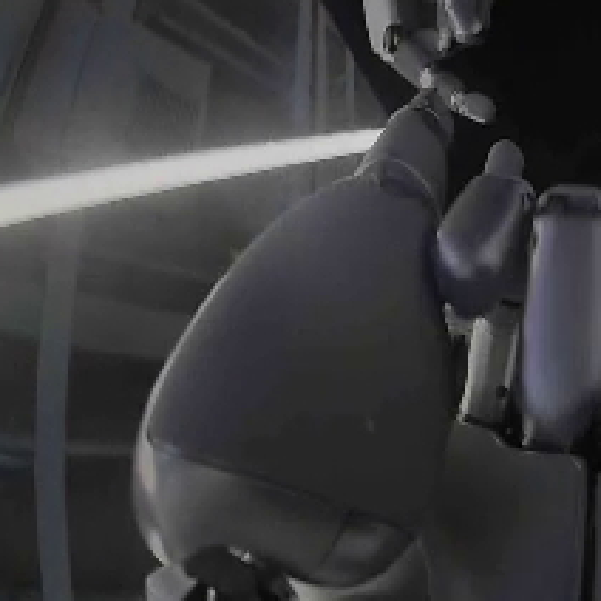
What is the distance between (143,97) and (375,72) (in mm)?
1624

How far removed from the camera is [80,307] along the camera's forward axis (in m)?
1.92

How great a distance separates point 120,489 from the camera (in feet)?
6.82

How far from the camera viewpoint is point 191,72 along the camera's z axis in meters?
2.47

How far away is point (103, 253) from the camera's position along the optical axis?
2.03m

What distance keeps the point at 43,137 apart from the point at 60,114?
157mm

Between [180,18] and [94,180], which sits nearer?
[94,180]

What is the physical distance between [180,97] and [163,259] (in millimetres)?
923

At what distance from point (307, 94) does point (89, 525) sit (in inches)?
112.10

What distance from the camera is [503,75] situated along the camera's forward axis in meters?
1.05

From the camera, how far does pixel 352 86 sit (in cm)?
313.3

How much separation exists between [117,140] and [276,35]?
1490mm

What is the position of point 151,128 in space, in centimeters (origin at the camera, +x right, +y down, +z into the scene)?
(-99.8, -83.7, 230.4)

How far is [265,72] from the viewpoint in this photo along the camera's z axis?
8.990 feet

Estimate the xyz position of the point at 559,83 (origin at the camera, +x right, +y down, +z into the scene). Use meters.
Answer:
(0.800, -0.518, 0.902)

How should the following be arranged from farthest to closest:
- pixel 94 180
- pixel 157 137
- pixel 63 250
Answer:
pixel 157 137
pixel 63 250
pixel 94 180

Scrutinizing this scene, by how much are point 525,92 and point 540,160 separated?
19.4 centimetres

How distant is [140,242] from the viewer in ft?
7.07

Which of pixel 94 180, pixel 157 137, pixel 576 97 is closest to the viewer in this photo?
pixel 576 97

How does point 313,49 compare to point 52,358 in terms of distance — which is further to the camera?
point 313,49

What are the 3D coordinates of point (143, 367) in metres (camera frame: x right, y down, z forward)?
(-0.879, 0.319, 2.100)

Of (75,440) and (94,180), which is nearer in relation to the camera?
(94,180)

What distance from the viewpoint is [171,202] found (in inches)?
88.03
